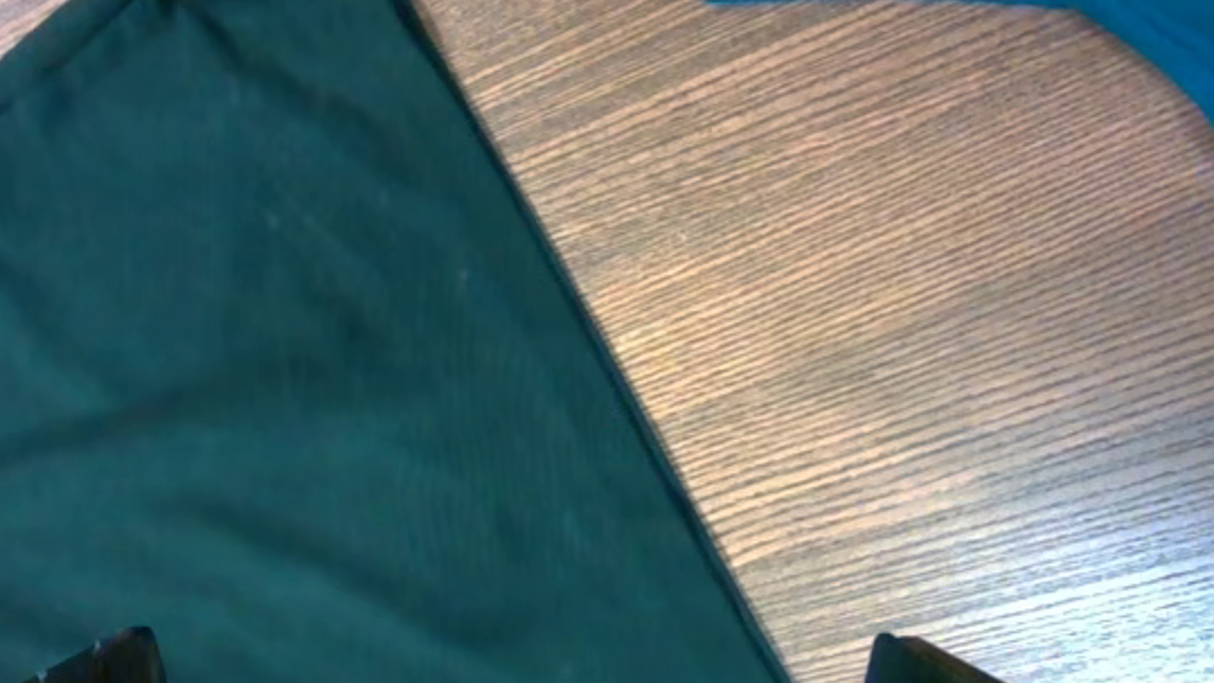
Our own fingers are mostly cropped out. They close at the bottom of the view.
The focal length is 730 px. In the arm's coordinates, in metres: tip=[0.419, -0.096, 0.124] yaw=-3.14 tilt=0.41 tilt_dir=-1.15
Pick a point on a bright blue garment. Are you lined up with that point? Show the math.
Bright blue garment: at (1210, 66)
Where the gripper would land: (609, 486)
Gap right in the picture ≈ 0.149 m
Gap up in the picture ≈ 0.113 m
Picture right, in the arm's axes = (cos(yaw), sin(yaw)) = (cos(-3.14), sin(-3.14)) = (-1.000, -0.002)
Picture up, in the arm's axes = (-sin(yaw), cos(yaw)) = (0.002, -1.000)
Move = gap right × picture right + gap up × picture up = 0.149 × (-1.000, -0.002) + 0.113 × (0.002, -1.000) = (-0.149, -0.113) m
Target = tip + move = (0.419, -0.096) + (-0.149, -0.113) = (0.270, -0.209) m
Distance to move = √((-0.149)² + (-0.113)²) = 0.187 m
Lined up (within 0.02 m)? 0.187 ≥ 0.02, so no
